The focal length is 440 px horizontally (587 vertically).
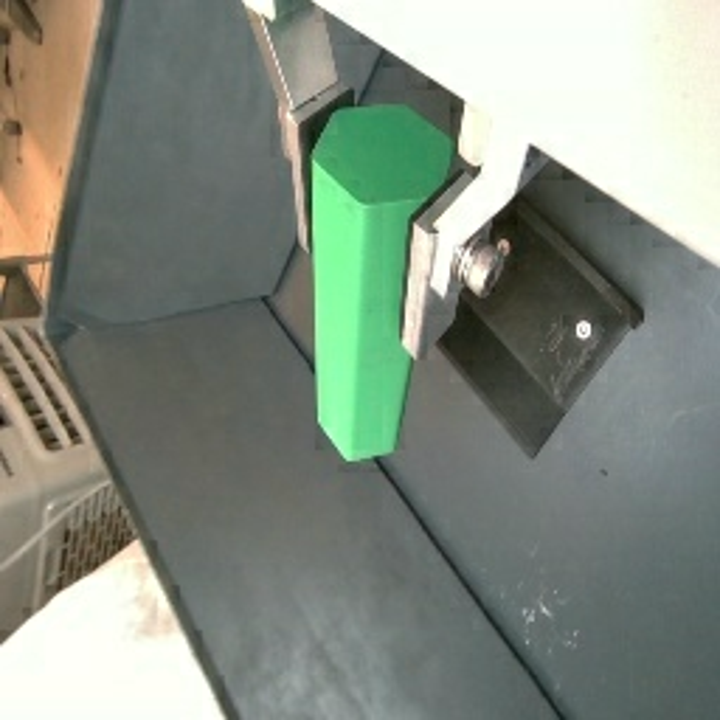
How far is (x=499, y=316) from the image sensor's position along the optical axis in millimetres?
357

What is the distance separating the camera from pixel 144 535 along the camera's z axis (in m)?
0.423

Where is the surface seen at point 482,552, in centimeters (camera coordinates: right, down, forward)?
(11.7, 13.0, 39.2)

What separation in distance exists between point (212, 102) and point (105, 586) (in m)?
0.340

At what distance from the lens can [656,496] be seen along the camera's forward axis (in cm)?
31.5

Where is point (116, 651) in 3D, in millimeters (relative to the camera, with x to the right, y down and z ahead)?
(-199, 185, 368)

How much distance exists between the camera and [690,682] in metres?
0.315

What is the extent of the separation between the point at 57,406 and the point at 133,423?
0.621 m

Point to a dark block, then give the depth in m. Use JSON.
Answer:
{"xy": [549, 341], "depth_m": 0.338}

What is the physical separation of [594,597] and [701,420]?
0.129m

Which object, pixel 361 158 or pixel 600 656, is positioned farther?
pixel 600 656

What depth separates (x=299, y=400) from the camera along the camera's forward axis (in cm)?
45.9

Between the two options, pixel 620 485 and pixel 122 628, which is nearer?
pixel 620 485

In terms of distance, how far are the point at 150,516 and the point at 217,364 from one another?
0.433ft

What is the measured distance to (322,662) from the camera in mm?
377

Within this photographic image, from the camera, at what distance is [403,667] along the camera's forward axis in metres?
0.373

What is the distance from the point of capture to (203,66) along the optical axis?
1.270 ft
